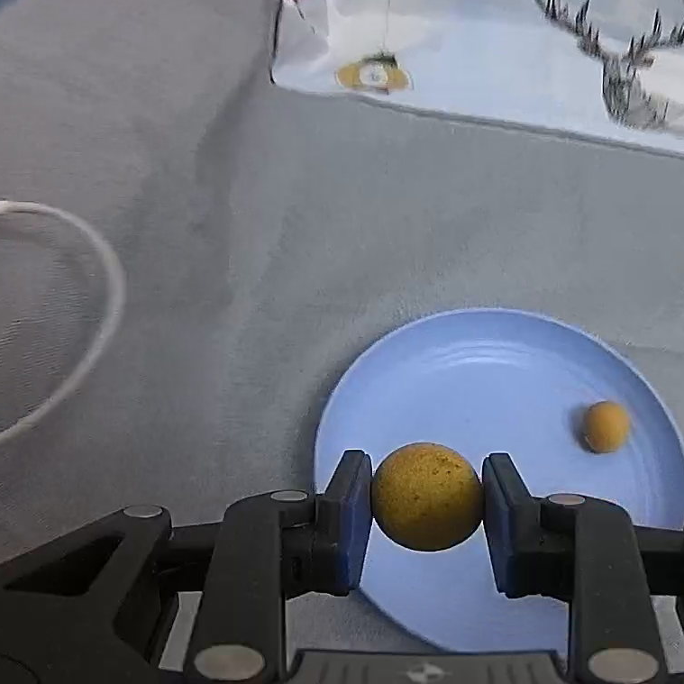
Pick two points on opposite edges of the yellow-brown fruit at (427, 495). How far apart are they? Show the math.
True size ≈ 2.2 cm
Endpoints: (427, 442), (427, 551)
Size in pixels = 551 - 442 = 109 px
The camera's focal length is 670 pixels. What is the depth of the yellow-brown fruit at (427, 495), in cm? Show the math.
Distance from the camera = focal length · true size / size in pixels = 670 · 2.2 / 109 = 13.5 cm
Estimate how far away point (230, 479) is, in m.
0.316
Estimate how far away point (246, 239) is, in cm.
40.4
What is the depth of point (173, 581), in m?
0.090
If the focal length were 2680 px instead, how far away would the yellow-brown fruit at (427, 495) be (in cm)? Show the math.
Distance from the camera = focal length · true size / size in pixels = 2680 · 2.2 / 109 = 54.1 cm
